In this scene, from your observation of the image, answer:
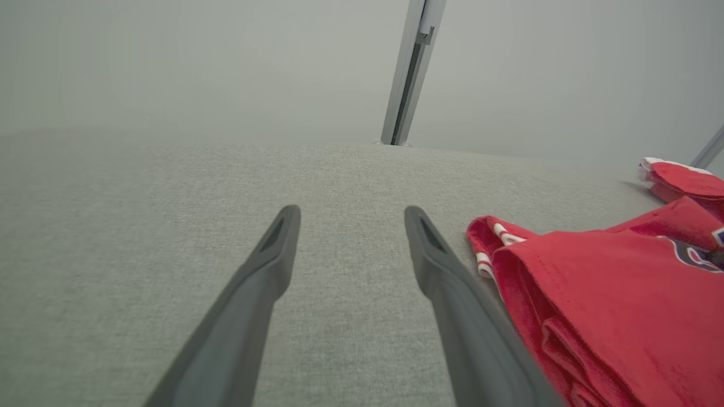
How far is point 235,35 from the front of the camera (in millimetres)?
533

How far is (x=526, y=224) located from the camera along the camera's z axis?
25.6 centimetres

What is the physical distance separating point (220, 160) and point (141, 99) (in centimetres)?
45.7

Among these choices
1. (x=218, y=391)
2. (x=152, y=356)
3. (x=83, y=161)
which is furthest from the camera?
(x=83, y=161)

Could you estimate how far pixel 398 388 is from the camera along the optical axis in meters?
0.13

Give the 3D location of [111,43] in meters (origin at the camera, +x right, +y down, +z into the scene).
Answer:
(-0.483, -0.281, 0.507)

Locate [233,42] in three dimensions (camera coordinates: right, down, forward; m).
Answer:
(-0.255, -0.293, 0.539)

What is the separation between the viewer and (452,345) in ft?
0.21

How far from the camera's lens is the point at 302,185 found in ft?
0.86

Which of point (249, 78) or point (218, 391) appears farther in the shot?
point (249, 78)

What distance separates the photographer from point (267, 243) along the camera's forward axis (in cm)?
8.3

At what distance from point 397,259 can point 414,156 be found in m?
0.20

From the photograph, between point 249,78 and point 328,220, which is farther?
point 249,78

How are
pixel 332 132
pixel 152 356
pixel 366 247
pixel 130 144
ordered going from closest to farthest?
pixel 152 356 → pixel 366 247 → pixel 130 144 → pixel 332 132

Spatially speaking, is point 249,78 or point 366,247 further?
point 249,78

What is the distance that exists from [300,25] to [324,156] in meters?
0.36

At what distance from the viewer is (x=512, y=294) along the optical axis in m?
0.18

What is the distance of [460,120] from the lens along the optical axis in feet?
2.30

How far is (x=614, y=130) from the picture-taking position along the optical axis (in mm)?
762

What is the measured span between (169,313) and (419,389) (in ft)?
0.44

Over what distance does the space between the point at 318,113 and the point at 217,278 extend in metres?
0.53

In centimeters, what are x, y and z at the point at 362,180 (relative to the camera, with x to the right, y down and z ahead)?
(0.1, -1.1, 28.3)

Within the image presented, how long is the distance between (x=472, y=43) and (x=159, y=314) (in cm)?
69.5
